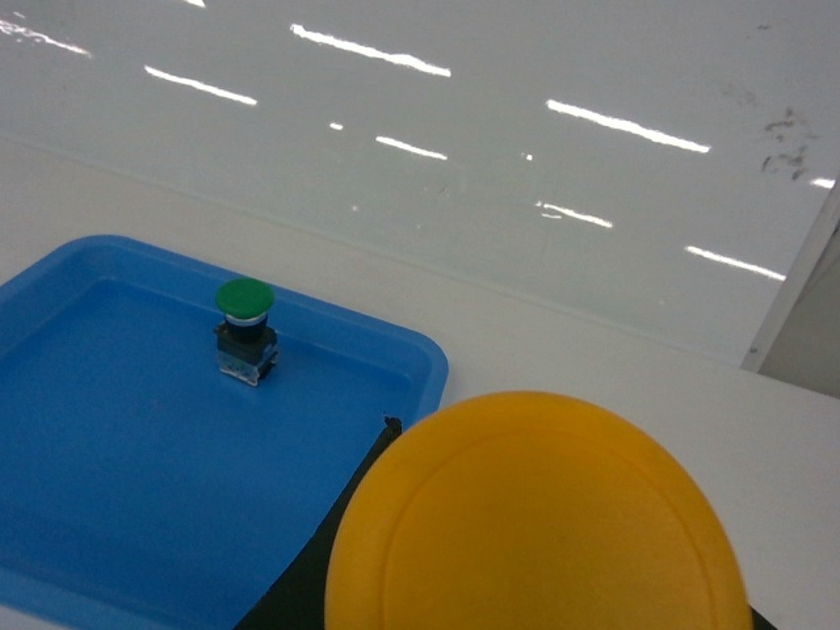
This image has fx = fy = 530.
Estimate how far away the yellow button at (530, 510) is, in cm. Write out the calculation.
Physical size ≈ 4.8 cm
Opposite edges: (347, 510), (713, 510)
Size in the image = 713 − 347 = 366 px
Depth = focal length × physical size / size in the image = 530 × 4.8 / 366 = 7.0 cm
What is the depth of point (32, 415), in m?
0.345
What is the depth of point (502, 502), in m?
0.069
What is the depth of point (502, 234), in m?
0.545
